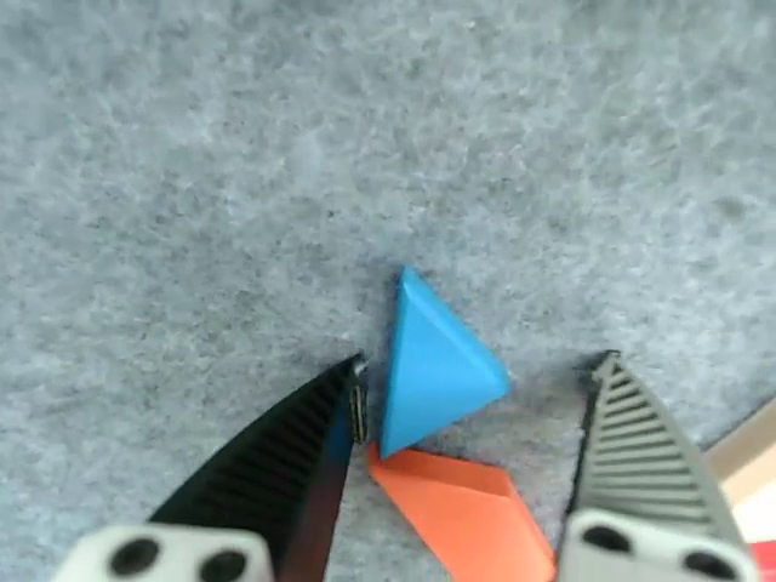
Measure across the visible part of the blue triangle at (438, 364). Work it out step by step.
Actual size ≈ 2.6 cm
Edge pixels: (388, 360), (506, 371)
Apparent size = √((506 − 388)² + (371 − 360)²) = 119 px
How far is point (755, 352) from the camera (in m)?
0.115
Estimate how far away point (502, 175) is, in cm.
9.6
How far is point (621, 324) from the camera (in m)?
0.112
